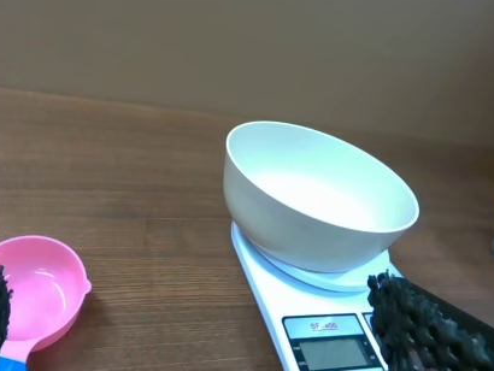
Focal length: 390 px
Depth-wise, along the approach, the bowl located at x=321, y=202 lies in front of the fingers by twenty-seven centimetres.
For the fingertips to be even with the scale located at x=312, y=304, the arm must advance fifteen centimetres.
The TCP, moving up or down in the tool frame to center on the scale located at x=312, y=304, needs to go sixteen centimetres down.
